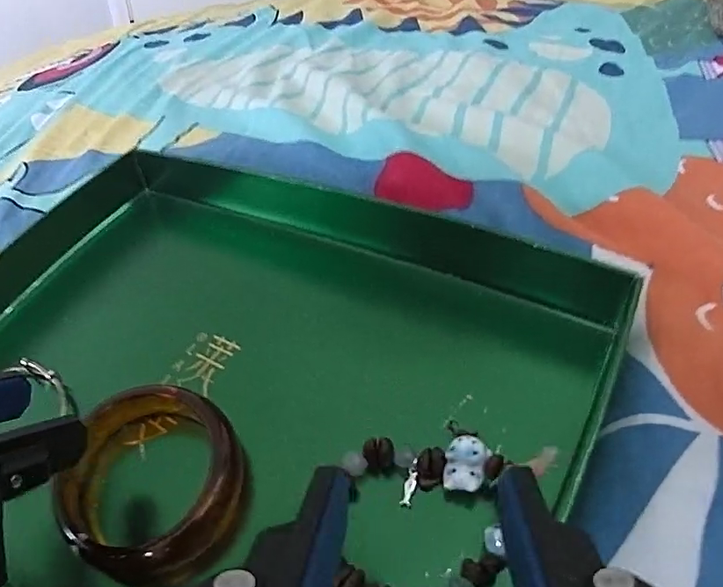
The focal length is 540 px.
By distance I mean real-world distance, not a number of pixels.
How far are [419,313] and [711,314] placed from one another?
0.402ft

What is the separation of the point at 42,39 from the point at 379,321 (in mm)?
2354

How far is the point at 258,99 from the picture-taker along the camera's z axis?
0.414 m

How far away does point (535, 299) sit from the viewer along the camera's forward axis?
8.60 inches

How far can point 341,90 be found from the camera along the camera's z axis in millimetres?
389

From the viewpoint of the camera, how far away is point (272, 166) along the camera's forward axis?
326mm

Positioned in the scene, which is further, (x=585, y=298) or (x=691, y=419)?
(x=585, y=298)

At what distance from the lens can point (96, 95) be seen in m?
0.534

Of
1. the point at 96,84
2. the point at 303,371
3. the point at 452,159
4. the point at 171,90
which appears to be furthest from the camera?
the point at 96,84

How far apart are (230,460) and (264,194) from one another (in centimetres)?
14.8

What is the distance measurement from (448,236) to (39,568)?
214 mm

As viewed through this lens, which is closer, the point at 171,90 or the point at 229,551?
the point at 229,551

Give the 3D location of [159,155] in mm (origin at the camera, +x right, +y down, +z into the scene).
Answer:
(-123, -84, 305)

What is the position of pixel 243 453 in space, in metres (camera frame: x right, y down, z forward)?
(-0.044, 0.057, 0.187)

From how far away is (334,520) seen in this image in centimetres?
10.2

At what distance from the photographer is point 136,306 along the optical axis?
0.254m

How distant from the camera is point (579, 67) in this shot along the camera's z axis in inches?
17.02

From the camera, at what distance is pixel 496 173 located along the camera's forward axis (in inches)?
10.99

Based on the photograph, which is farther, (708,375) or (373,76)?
(373,76)

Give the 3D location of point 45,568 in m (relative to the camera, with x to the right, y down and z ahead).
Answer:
(-0.122, 0.097, 0.157)

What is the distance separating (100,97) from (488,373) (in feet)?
1.735

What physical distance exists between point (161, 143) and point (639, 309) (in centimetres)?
34.8

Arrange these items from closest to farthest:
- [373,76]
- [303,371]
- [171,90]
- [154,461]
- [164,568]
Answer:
[164,568], [154,461], [303,371], [373,76], [171,90]
